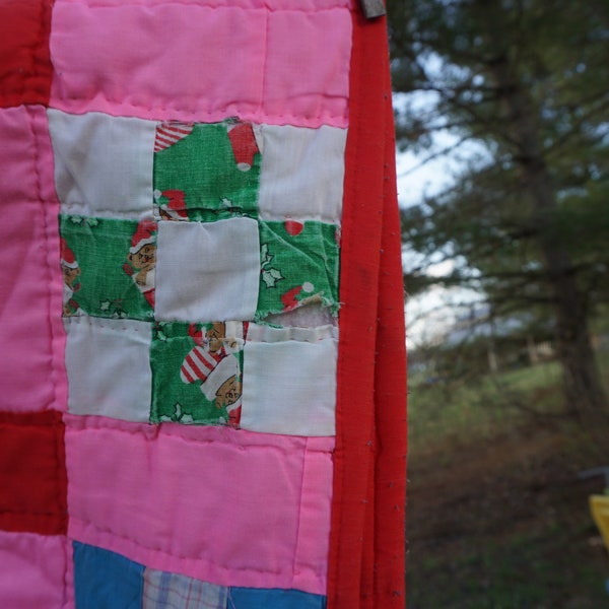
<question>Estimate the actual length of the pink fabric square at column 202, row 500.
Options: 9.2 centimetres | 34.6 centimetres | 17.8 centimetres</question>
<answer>17.8 centimetres</answer>
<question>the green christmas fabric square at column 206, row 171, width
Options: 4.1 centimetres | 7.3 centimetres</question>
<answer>7.3 centimetres</answer>
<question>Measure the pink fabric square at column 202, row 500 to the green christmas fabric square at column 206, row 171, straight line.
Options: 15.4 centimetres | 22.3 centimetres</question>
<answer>22.3 centimetres</answer>
